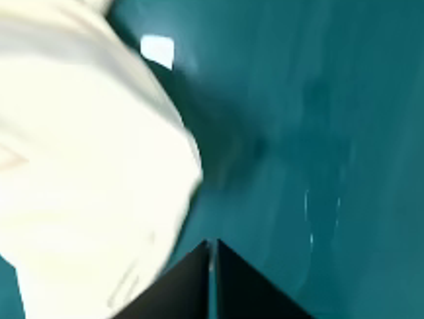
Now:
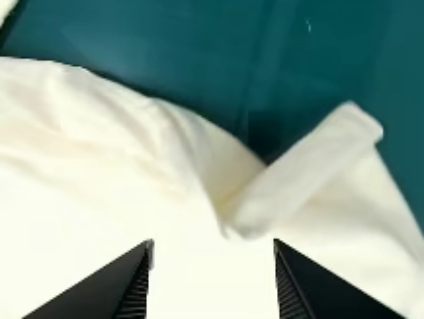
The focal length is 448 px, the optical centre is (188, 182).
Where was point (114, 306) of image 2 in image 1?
on the gripper
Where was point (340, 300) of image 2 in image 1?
on the gripper
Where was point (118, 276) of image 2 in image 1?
on the gripper
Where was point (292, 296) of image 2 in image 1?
on the gripper
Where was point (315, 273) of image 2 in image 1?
on the gripper
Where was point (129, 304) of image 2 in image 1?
on the gripper
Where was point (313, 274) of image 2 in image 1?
on the gripper
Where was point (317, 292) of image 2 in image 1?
on the gripper
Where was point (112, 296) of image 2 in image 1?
on the gripper
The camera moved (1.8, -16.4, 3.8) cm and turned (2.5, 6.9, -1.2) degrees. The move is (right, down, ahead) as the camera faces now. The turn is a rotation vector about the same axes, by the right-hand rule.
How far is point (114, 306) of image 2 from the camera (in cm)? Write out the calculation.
Same point in image 1: it moves with the camera, so can't triangulate
Depth ~ 12.4 cm
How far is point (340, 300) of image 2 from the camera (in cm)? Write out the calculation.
Same point in image 1: it moves with the camera, so can't triangulate
Depth ~ 11.7 cm
